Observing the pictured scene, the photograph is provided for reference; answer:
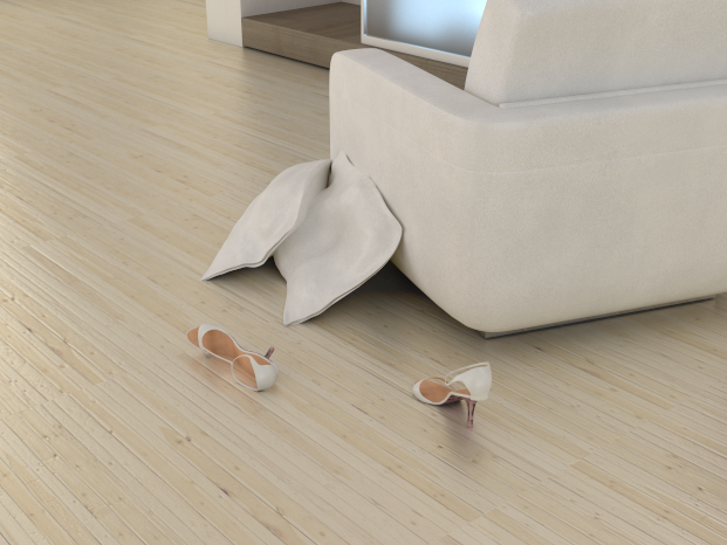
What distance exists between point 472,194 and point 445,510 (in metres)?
0.72

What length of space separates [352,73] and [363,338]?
74 centimetres

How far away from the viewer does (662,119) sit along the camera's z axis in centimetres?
234

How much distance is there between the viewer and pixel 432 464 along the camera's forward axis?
2060 millimetres

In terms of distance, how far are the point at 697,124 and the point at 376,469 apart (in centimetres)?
108

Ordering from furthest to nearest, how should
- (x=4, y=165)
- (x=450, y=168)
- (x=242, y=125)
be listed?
(x=242, y=125) > (x=4, y=165) > (x=450, y=168)

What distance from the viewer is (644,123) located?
233 centimetres

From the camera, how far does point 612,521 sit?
1.90 m

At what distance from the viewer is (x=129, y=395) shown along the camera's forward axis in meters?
2.30

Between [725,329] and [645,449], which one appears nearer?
[645,449]

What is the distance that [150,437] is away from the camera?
7.04 ft

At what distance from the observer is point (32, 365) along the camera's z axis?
7.97 feet

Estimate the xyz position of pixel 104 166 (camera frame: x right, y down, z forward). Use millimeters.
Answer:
(-958, -392, 3815)

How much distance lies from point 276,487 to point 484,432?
463 millimetres

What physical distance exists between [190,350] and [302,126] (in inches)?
76.7

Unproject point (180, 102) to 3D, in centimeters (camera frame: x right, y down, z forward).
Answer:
(-82, -77, 466)

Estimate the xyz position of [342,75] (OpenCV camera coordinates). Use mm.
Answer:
(-59, -545, 2880)

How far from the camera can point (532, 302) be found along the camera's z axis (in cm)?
242

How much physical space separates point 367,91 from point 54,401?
112cm

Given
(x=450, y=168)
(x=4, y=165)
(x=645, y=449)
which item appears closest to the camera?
(x=645, y=449)

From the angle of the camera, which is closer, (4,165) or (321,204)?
(321,204)

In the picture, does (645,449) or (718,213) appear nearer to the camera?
(645,449)

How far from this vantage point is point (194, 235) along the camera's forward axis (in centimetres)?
318
